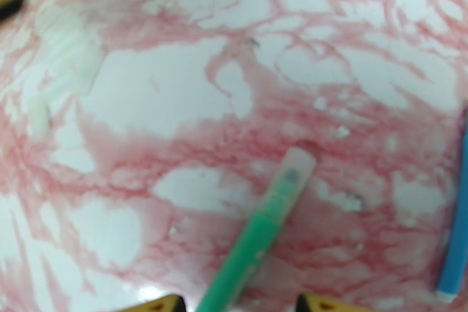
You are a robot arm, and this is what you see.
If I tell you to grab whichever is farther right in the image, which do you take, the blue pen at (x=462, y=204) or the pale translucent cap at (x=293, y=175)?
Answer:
the blue pen
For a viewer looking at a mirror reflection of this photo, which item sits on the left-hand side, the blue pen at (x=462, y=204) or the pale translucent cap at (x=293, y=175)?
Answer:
the blue pen
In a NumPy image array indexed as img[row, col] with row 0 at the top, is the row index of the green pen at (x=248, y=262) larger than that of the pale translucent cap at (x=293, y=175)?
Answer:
yes
